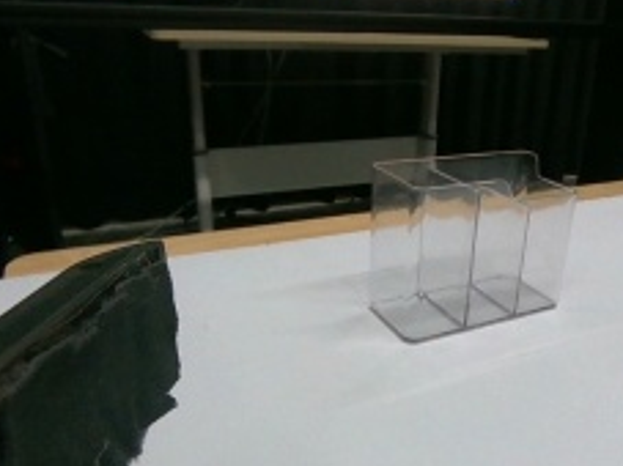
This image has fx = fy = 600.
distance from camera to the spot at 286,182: 196 cm
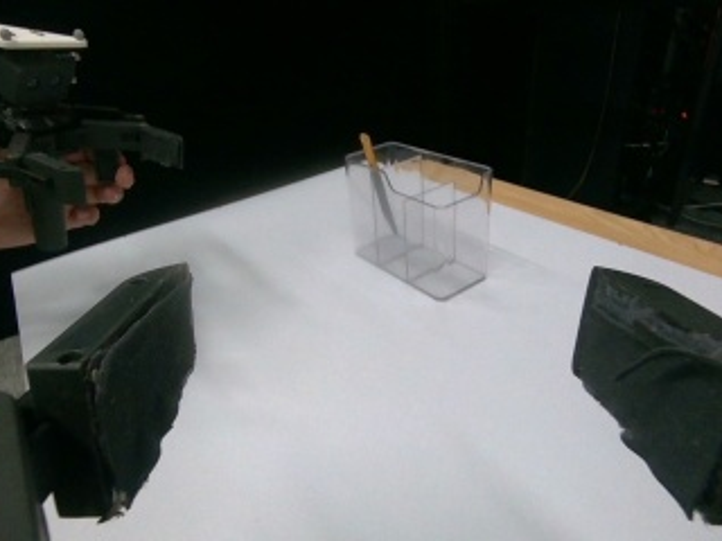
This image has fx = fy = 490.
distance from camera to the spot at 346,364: 36 cm
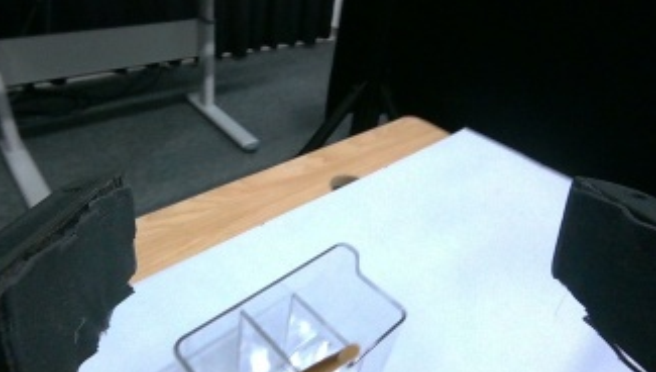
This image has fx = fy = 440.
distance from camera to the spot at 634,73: 94 cm
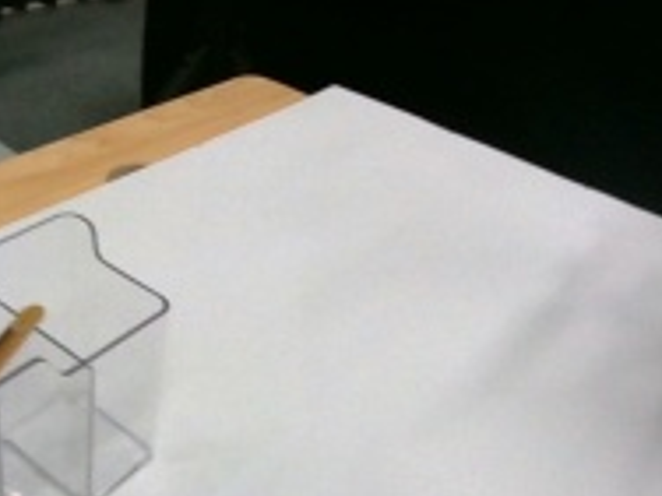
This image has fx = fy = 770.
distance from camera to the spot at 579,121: 113 cm
